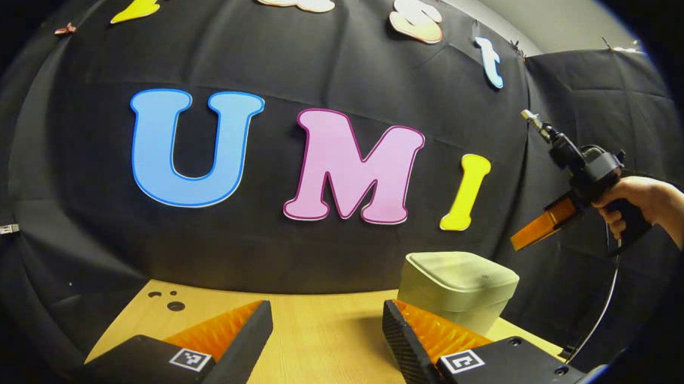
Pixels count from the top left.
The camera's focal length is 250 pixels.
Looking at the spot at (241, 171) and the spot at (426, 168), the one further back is the spot at (426, 168).
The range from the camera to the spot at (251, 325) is 4.1 in.
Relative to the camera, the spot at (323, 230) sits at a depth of 24.6 in.
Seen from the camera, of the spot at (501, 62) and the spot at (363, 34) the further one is the spot at (501, 62).
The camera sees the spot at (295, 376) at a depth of 13.3 in.
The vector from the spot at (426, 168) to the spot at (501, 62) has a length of 30.1 in.
